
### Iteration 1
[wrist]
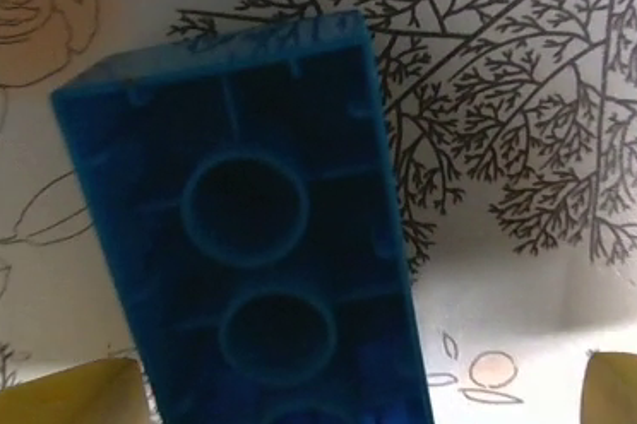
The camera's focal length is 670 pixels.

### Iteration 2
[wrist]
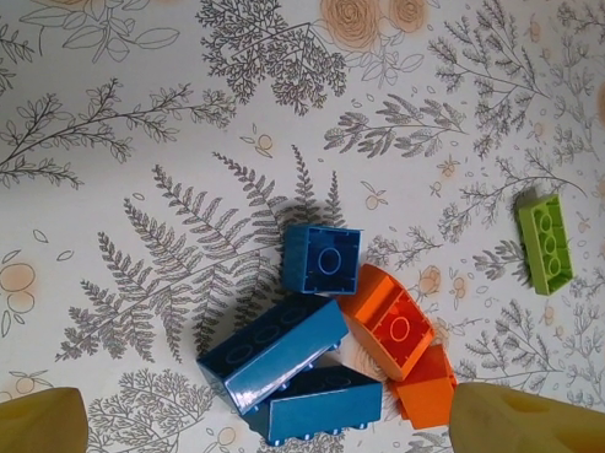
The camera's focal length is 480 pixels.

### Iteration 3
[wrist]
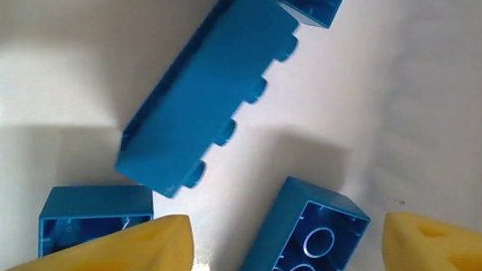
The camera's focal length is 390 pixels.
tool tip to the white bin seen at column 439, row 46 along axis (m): 0.066

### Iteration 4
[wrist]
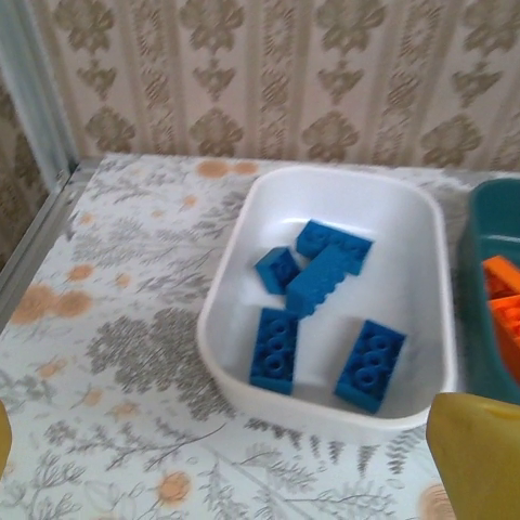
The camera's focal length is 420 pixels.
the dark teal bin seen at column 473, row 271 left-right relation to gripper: right

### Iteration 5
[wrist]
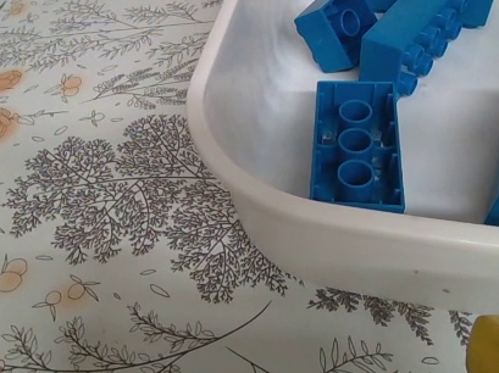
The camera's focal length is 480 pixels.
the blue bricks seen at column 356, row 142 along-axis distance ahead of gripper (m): 0.101
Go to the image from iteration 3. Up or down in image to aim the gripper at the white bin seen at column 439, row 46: up
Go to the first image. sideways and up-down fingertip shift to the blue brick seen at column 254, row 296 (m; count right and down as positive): (-0.013, -0.025)
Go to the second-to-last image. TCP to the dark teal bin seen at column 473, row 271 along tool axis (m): 0.210
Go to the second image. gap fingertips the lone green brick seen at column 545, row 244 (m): 0.300
